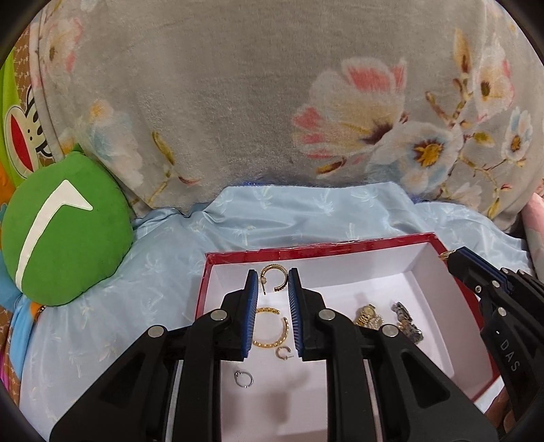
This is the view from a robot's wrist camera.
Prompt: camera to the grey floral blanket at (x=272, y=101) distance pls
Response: roughly 26.1 centimeters

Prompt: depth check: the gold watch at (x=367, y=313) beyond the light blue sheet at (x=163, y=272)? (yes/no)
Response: no

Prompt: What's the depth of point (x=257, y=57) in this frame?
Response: roughly 20.9 centimeters

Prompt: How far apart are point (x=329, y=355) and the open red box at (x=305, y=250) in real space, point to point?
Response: roughly 18.3 centimeters

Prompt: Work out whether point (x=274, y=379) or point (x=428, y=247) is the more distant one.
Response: point (x=428, y=247)

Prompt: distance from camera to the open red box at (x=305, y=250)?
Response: roughly 24.4 centimeters

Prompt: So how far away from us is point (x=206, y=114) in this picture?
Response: roughly 27.3 centimeters

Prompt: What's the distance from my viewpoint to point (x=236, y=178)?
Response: roughly 37.0 centimeters

